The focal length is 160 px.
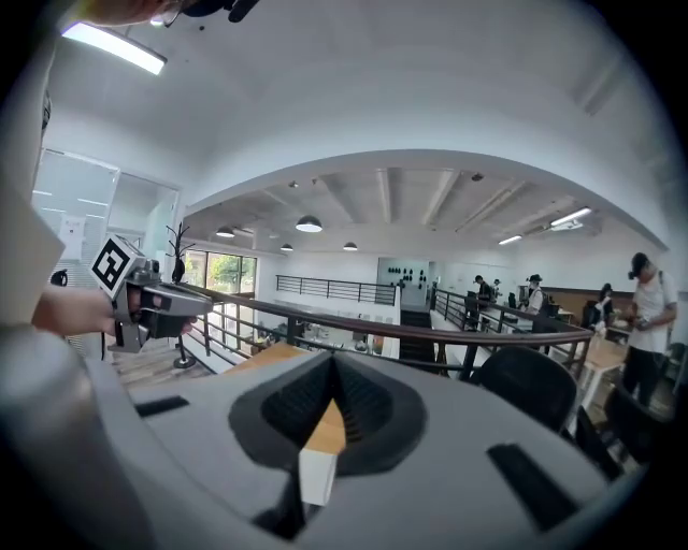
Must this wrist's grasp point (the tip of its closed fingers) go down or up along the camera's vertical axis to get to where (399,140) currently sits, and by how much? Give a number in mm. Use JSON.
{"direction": "up", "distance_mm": 993}

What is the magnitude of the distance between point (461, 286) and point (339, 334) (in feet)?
17.898

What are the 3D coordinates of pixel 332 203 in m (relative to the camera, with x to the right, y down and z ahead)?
(-0.131, -2.205, 4.870)

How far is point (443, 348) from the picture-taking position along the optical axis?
3.965 m

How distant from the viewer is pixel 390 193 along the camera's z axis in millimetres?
4126

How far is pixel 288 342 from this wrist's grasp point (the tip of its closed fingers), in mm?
1273

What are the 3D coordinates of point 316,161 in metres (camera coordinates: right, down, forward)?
(-0.160, -0.885, 1.130)

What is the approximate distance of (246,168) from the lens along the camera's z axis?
4.579 feet

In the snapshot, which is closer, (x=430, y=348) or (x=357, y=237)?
(x=430, y=348)

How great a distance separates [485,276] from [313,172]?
7.060 meters

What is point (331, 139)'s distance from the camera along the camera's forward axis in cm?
108.5

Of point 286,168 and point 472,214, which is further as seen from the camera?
point 472,214

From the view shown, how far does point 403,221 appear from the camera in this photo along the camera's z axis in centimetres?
581.5

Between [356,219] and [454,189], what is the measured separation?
3583 millimetres

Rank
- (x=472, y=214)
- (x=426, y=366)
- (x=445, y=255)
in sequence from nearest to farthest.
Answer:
1. (x=426, y=366)
2. (x=472, y=214)
3. (x=445, y=255)

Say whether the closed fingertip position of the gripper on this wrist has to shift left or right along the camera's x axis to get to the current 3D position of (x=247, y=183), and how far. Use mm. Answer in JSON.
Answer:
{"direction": "left", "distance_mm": 902}

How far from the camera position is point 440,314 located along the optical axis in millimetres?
4825

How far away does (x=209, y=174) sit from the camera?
1.689 m

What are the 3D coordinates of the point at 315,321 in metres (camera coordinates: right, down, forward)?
(-0.155, 0.350, 1.150)

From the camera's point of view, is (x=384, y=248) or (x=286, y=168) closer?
(x=286, y=168)

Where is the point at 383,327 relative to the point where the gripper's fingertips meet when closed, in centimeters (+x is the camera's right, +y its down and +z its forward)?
(30.5, 29.2, 88.9)

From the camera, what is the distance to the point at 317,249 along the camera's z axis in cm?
706.7

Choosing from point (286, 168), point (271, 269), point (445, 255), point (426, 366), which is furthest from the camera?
point (271, 269)

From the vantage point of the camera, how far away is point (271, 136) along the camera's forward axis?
1320 millimetres

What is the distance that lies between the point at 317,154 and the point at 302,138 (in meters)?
0.310

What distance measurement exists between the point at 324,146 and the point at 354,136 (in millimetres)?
249

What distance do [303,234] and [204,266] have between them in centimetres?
429.9
